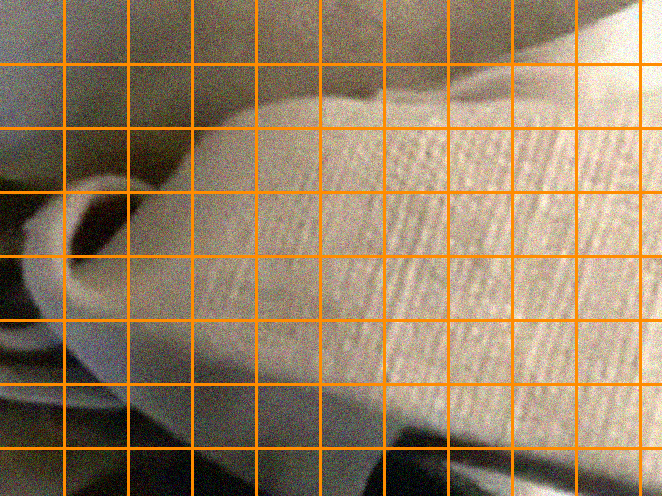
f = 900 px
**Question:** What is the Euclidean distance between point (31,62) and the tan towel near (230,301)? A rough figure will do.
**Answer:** 29 mm

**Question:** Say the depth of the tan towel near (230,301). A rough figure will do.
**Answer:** 69 mm

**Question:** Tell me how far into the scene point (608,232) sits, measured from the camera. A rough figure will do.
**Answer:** 69 mm

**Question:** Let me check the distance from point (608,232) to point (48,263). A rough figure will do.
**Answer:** 44 mm

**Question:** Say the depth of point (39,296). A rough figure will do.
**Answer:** 73 mm

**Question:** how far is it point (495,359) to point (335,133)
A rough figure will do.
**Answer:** 21 mm

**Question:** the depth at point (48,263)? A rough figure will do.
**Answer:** 73 mm

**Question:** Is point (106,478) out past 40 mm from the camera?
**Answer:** yes

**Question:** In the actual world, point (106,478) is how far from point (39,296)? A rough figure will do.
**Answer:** 30 mm

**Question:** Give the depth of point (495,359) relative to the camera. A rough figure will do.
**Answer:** 67 mm

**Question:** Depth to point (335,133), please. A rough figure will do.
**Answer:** 72 mm

